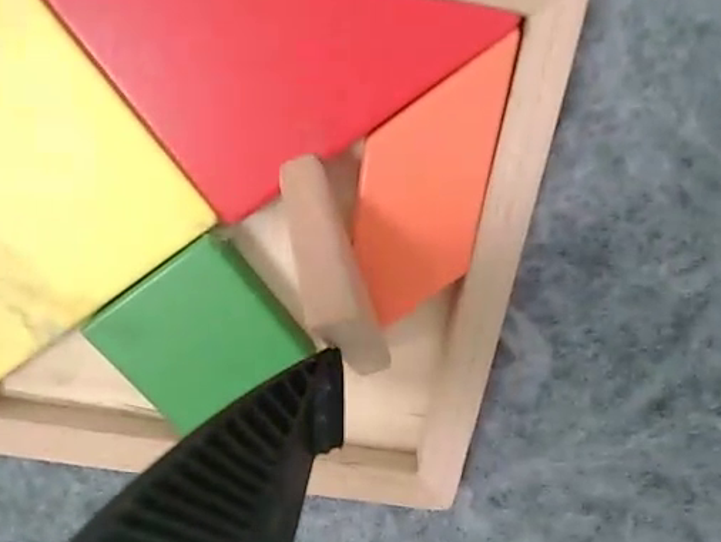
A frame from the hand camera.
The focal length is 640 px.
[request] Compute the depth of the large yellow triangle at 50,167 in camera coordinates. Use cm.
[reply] 12.6 centimeters or so.
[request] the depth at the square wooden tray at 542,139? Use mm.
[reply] It's roughly 125 millimeters from the lens.
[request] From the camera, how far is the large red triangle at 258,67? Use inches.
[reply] That's 4.7 inches.
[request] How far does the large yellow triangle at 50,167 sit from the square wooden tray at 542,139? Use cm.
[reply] 9.5 centimeters
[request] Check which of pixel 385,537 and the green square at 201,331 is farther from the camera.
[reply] It's pixel 385,537.
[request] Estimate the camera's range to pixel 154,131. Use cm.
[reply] 12.4 centimeters.
